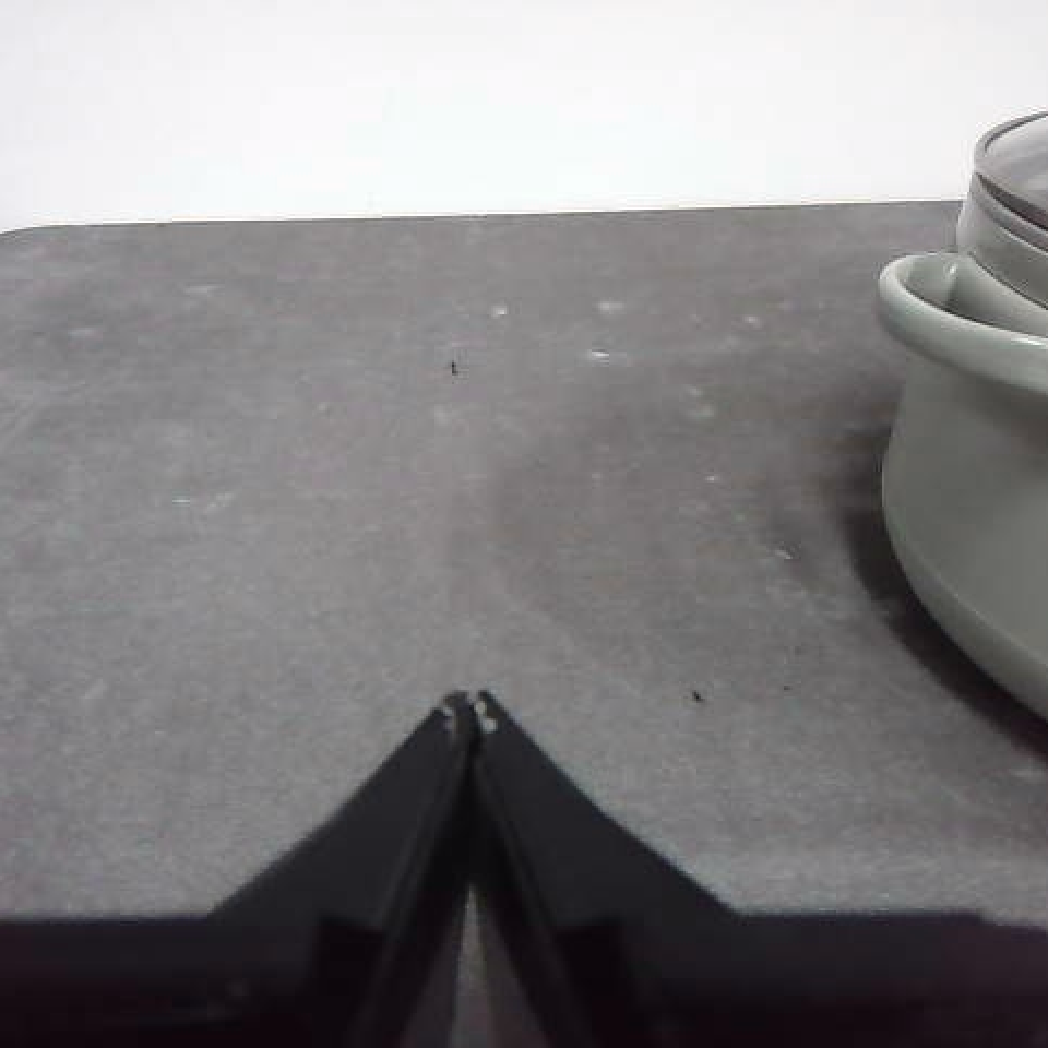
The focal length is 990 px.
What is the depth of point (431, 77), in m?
0.697
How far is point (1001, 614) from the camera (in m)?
0.271
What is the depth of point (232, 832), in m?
0.264
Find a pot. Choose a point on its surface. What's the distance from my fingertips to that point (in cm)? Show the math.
Where the fingertips would meet: pixel (467, 725), depth ≈ 13.3 cm
Pot: pixel (1016, 463), depth ≈ 25.3 cm
Ahead = object depth - fingertip depth = 25.3 - 13.3 = 12.0 cm
Right of the fingertips ≈ 13.9 cm
Down from the fingertips ≈ -4.2 cm
Straight-line distance = sqrt(ahead^2 + right^2 + down^2) = sqrt(12.0^2 + 13.9^2 + (-4.2)^2) = 18.8 cm
